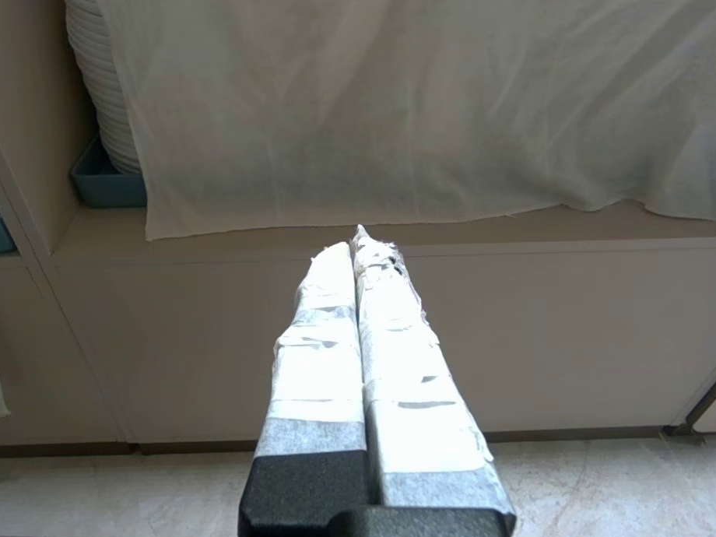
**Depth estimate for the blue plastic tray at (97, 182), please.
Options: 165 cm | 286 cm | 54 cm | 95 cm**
54 cm

